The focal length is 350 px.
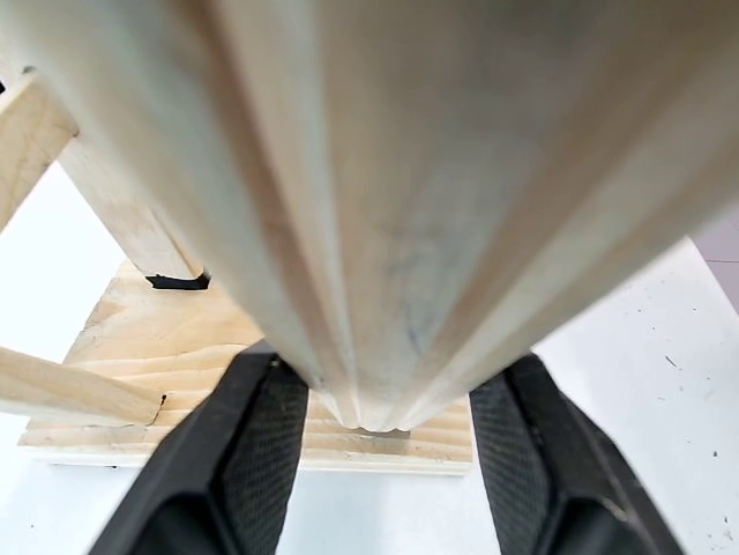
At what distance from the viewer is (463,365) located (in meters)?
0.07

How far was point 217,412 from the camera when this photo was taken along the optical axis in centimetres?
6.2

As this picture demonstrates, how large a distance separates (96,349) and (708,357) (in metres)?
0.38

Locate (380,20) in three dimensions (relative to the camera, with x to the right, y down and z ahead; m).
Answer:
(0.000, -0.026, 0.031)

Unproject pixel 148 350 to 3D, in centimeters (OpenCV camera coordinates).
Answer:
(-13.0, 2.5, 19.5)

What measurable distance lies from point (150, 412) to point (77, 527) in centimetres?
6.3

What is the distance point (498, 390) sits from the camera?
0.07m

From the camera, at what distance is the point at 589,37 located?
0.03 m

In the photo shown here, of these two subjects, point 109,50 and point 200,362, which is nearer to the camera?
point 109,50

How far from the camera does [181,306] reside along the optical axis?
8.37 inches

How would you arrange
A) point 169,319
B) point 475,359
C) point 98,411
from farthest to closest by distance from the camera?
1. point 169,319
2. point 98,411
3. point 475,359

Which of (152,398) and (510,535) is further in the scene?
(152,398)

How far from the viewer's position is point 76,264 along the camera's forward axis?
0.829 feet

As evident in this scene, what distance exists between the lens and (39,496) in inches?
6.66

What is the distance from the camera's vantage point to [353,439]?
15.9cm

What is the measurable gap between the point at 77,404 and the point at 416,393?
0.488ft

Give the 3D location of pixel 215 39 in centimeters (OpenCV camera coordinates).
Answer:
(-1.6, -2.5, 3.3)

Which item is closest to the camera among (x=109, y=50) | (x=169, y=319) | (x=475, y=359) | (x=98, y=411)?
(x=109, y=50)

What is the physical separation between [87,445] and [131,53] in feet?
0.66

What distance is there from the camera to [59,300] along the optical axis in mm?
235

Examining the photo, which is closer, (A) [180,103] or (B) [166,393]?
(A) [180,103]

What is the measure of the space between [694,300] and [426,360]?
305 mm
